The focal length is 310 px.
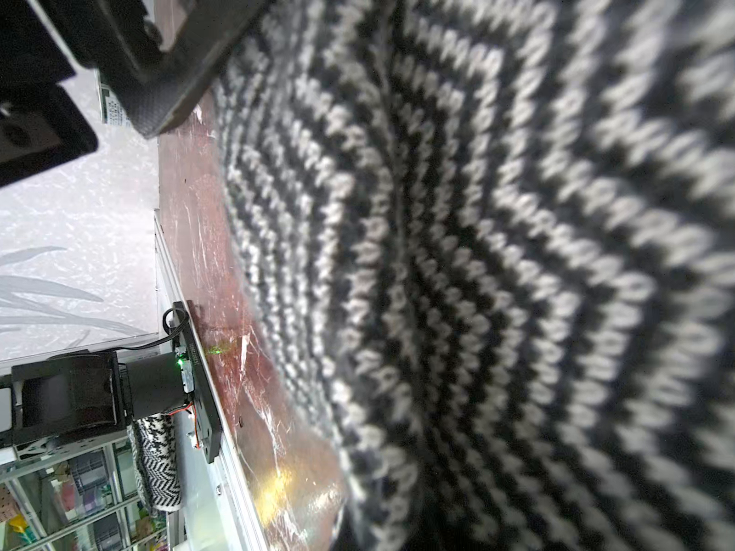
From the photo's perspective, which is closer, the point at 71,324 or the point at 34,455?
the point at 34,455

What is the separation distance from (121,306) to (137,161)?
28.4cm

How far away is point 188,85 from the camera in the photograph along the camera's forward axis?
97 millimetres

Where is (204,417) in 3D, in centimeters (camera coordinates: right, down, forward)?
(-17.8, 14.5, 35.0)

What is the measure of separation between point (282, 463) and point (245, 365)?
0.077 m

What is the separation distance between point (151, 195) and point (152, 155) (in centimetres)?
6.8

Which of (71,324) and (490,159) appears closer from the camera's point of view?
(490,159)

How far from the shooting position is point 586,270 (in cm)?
4.5

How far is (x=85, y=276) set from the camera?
0.579 meters

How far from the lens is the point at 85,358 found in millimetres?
334

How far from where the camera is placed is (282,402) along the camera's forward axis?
0.200 meters

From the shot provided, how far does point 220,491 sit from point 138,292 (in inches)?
17.94

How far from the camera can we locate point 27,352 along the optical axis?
0.597m

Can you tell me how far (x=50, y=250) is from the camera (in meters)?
0.530

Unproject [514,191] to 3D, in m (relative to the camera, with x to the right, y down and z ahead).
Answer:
(0.025, -0.013, 0.050)

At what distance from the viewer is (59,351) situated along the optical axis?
0.628 metres

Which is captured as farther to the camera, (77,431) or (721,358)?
(77,431)
